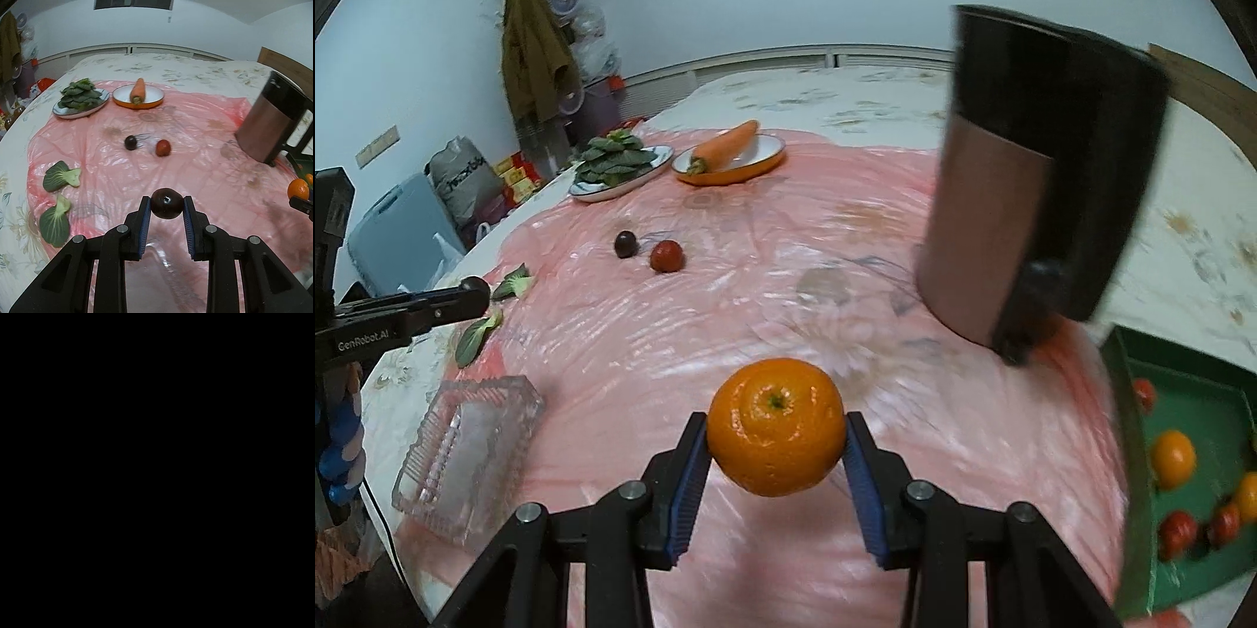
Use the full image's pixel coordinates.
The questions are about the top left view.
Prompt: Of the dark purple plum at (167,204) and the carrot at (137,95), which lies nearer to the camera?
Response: the dark purple plum

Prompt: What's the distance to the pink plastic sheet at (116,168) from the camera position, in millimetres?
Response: I'd estimate 261 mm.

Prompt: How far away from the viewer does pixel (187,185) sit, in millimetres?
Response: The camera is 248 mm from pixel (187,185).

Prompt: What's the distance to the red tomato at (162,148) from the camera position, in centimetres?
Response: 28.8 cm or so.

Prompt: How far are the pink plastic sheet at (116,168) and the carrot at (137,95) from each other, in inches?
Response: Around 9.3 in.

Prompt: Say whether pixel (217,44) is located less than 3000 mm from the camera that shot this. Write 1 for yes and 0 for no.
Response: 1

